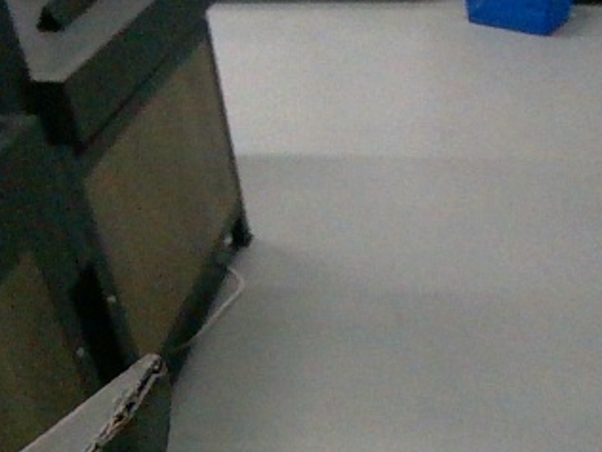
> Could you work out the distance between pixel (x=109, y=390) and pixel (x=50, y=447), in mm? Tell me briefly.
11 millimetres or so.
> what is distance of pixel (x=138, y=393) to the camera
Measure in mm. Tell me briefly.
92 millimetres or so.
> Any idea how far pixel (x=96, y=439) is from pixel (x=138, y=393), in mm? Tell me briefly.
Around 9 millimetres, point to point.
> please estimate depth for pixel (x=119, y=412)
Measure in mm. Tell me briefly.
88 millimetres or so.
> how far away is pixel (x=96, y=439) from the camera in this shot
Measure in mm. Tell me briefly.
Maybe 84 millimetres.
